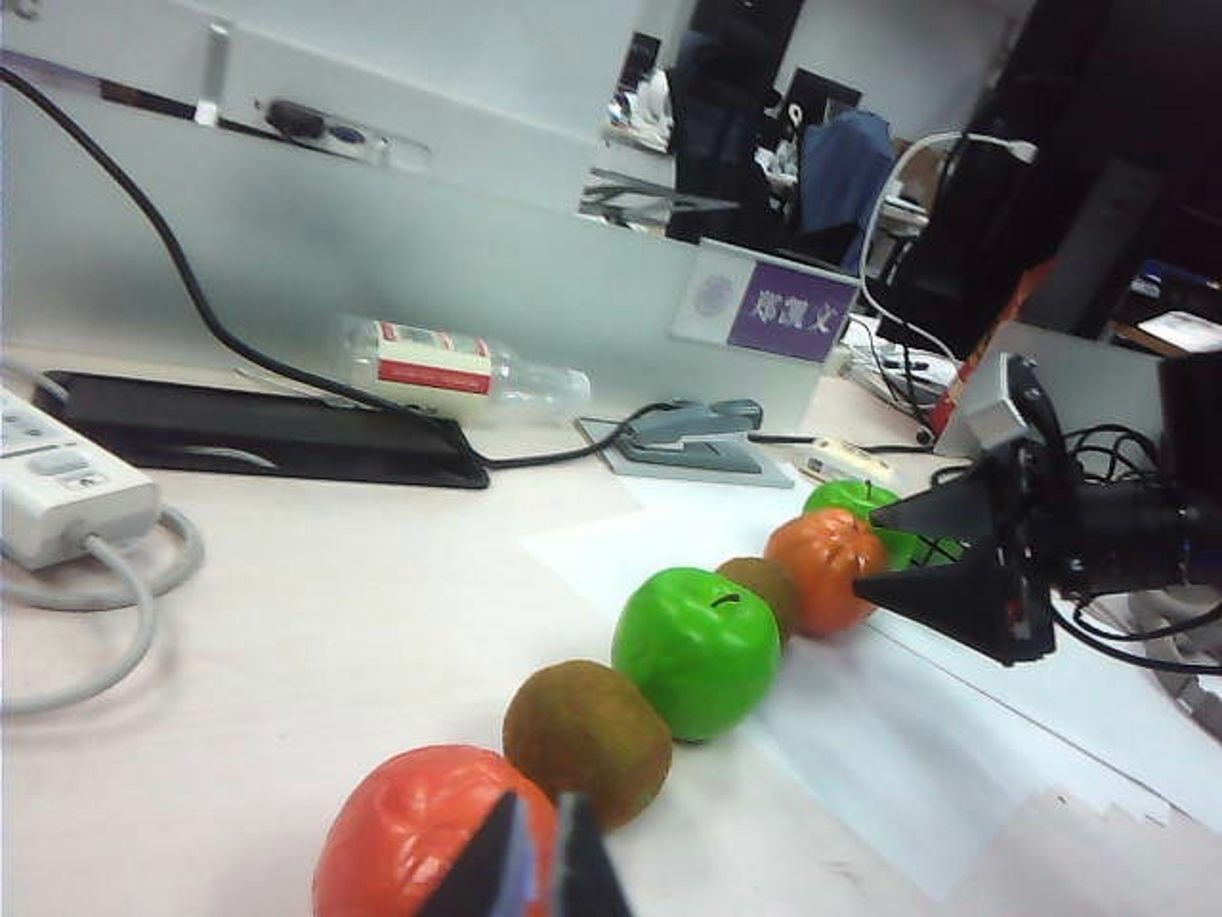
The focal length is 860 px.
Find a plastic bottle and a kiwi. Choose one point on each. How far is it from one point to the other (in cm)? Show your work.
Plastic bottle: at (461, 377), depth ≈ 62.8 cm
Kiwi: at (583, 734), depth ≈ 34.0 cm
Gap across the image ≈ 19.7 cm
Depth gap = 62.8 - 34.0 = 28.8 cm
Straight-line distance = √(gap across the image² + depth gap²) = √(19.7² + 28.8²) = 34.9 cm
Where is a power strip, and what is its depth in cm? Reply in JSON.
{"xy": [65, 491], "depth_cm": 37.7}
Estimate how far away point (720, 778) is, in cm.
40.9
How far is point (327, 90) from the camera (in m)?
0.702
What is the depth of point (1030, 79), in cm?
102.1
